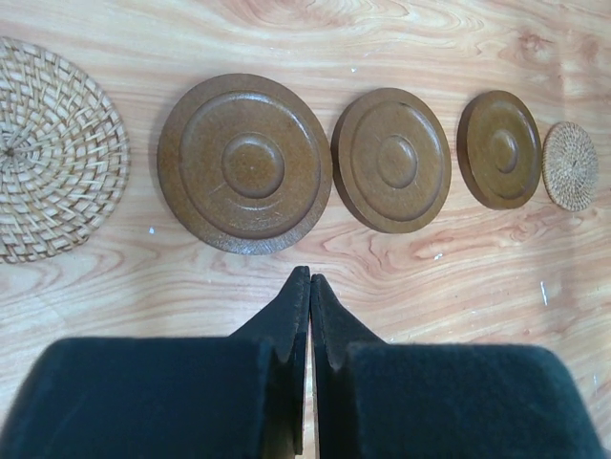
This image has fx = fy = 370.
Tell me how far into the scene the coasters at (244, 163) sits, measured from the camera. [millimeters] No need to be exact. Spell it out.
two hundred twenty-seven millimetres

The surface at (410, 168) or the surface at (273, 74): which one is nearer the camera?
the surface at (273, 74)

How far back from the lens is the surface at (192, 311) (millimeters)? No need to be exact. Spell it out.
two hundred eighteen millimetres

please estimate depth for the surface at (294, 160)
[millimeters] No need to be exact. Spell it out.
two hundred forty-one millimetres

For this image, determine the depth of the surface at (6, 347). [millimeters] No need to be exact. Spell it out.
one hundred seventy-seven millimetres

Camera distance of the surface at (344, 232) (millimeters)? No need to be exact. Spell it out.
two hundred sixty-nine millimetres

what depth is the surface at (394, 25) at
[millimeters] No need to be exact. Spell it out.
two hundred ninety-five millimetres

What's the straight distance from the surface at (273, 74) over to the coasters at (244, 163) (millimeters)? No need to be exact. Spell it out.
sixty-seven millimetres

